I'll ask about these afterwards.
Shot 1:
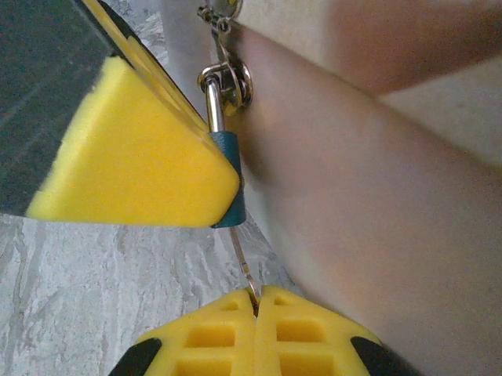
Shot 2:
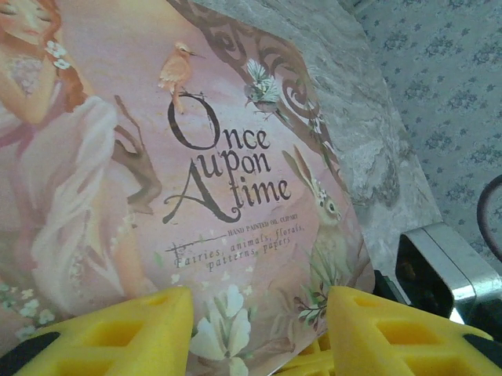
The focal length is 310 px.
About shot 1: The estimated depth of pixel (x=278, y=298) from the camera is 83 mm.
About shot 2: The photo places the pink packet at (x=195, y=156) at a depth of 119 mm.
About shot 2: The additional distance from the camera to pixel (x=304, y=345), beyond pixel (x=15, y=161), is 57 mm.
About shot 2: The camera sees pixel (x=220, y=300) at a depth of 116 mm.
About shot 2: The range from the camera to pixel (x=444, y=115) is 603 mm.
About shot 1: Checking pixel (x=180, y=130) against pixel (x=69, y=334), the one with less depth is pixel (x=180, y=130).
